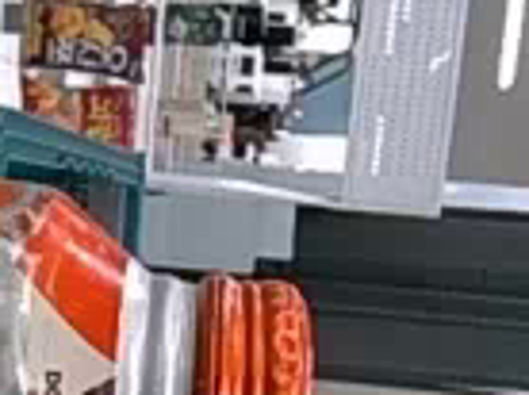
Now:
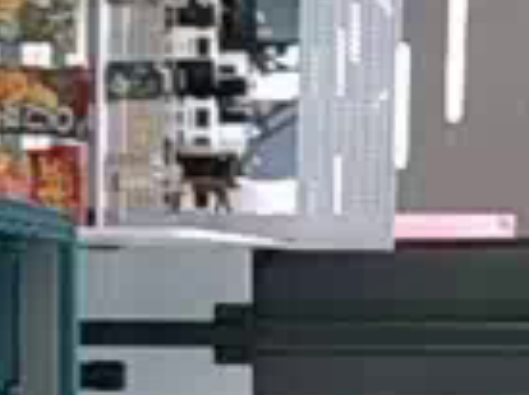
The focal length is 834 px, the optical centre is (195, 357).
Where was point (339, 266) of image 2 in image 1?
[383, 229]
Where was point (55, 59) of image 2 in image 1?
out of view
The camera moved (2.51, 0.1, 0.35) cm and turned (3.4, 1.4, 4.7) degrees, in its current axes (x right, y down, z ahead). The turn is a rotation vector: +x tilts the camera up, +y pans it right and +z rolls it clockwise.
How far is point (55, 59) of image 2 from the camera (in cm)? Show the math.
Match in image 1: out of view, so can't triangulate
Depth by eye ≈ 158.5 cm
